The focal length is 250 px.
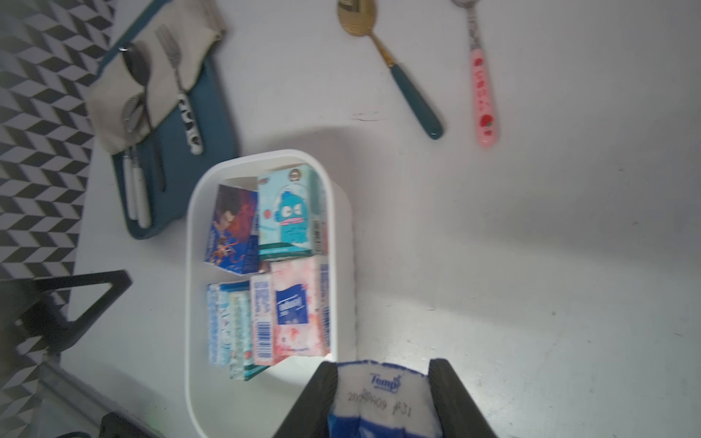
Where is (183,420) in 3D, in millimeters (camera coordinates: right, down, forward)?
(-229, 234, 316)

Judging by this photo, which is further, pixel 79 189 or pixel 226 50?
pixel 79 189

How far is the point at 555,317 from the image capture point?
0.183 meters

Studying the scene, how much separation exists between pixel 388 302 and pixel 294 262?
9.4cm

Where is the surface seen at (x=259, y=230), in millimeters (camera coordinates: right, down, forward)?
(-88, 4, 214)

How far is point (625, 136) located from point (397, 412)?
0.234 metres

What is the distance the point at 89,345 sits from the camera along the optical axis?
15.59 inches

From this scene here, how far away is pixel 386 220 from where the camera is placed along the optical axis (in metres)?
0.236

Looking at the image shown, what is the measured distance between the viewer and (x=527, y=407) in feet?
0.617

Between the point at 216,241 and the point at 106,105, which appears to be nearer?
the point at 216,241

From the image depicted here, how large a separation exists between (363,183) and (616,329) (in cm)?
21.8

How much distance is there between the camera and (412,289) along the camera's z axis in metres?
0.225

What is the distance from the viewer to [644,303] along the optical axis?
0.547 feet

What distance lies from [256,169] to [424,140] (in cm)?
15.7

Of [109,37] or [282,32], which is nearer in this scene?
[282,32]

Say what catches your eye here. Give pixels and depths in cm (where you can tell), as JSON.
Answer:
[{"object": "dark green handle", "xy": [395, 68], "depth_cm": 23.1}, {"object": "pink strawberry handle", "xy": [479, 75], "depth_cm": 20.4}, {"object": "tray", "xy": [218, 113], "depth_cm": 31.3}, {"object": "fork", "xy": [174, 64], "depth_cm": 34.0}, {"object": "blue packet", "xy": [380, 390]}]

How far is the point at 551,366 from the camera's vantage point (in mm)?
183

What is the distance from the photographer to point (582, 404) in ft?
0.575
